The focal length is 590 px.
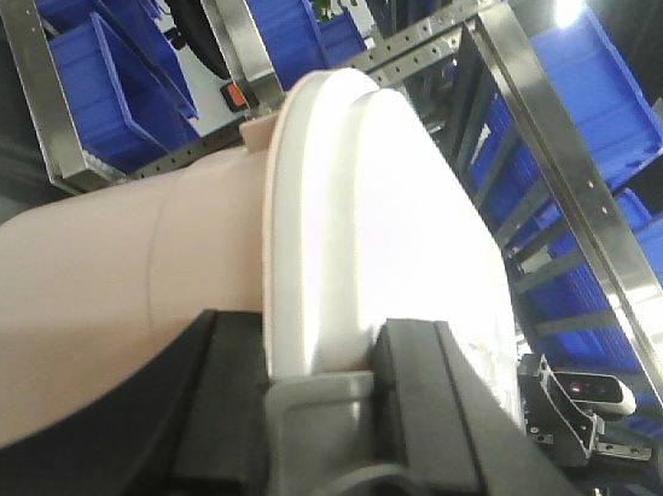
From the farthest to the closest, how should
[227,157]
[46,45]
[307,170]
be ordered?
1. [46,45]
2. [227,157]
3. [307,170]

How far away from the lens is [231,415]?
8.0 centimetres

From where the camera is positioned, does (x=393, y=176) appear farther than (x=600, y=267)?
No

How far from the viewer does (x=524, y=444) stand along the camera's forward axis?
0.258 ft

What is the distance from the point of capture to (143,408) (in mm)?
76

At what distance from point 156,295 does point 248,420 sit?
0.176ft

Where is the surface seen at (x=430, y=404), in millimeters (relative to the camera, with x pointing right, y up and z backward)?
(14, -22, -85)

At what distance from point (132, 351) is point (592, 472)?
0.490 metres

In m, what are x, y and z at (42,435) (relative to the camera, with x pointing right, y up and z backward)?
(-0.033, -0.022, -0.069)

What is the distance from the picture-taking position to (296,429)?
0.289 feet

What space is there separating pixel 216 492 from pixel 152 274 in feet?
0.215

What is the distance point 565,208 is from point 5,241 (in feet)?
3.870

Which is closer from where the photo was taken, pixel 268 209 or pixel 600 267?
pixel 268 209

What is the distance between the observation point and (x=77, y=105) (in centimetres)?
149.9

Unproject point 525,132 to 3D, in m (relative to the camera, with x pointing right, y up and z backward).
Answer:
(0.389, 0.233, -1.208)

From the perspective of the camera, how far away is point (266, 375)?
91 millimetres

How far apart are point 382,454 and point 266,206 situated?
0.154ft

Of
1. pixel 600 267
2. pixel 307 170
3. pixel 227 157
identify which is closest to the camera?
pixel 307 170

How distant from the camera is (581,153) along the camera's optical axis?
1.168m

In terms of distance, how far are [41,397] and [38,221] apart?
0.156 feet

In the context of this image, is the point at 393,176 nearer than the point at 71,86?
Yes

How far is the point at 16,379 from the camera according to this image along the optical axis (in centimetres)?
13.6

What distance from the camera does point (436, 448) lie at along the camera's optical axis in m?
0.076
